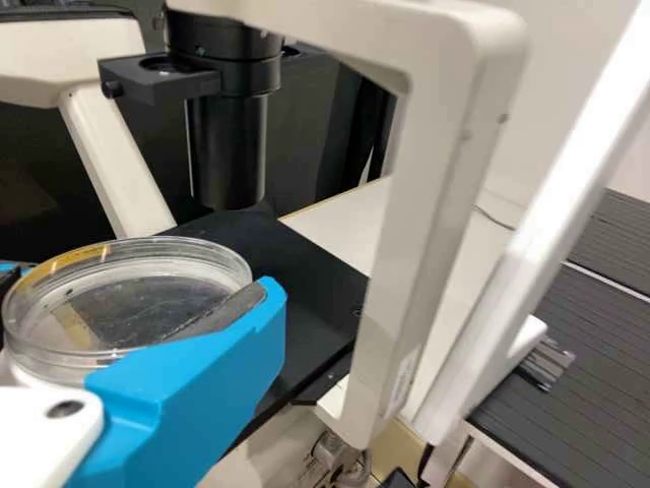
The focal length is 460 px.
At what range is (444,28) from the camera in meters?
0.143

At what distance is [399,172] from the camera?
0.169 metres

